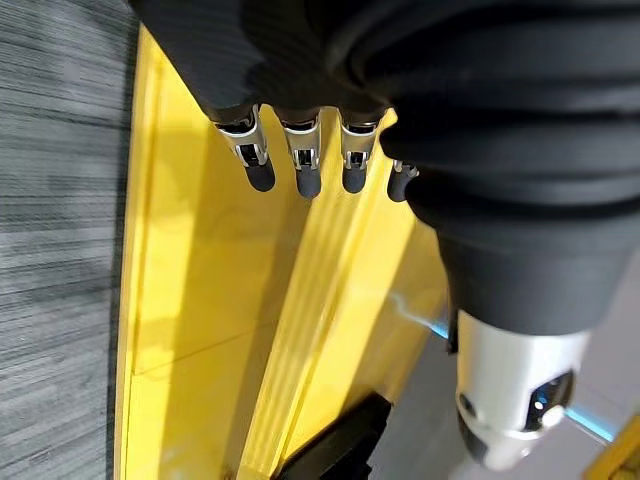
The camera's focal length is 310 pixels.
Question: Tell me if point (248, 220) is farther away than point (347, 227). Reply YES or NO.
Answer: YES

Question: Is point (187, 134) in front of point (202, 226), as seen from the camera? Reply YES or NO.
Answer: YES

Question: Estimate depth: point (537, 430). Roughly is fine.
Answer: 67 millimeters

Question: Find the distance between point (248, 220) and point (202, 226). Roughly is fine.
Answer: 90 millimeters

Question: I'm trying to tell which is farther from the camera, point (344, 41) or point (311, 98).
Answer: Point (311, 98)

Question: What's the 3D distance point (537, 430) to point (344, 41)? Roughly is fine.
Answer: 87 millimeters

